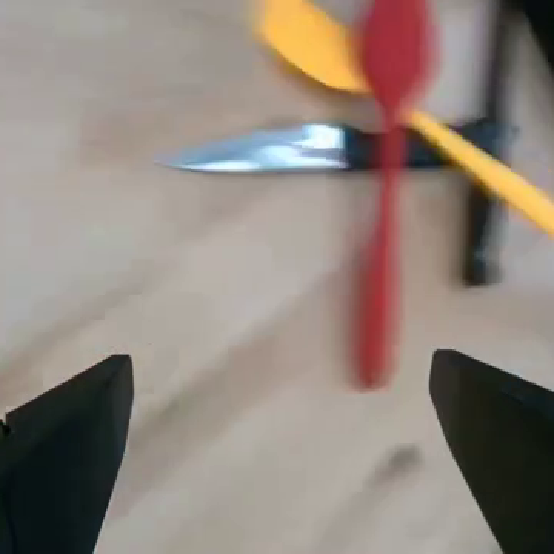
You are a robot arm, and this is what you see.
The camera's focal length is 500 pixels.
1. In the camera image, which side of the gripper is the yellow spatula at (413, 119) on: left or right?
right
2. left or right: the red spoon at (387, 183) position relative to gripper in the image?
right
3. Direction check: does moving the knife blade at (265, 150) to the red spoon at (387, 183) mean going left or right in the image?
right
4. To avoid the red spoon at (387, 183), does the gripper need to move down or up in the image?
down
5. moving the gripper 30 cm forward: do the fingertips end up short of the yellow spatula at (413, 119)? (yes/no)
no
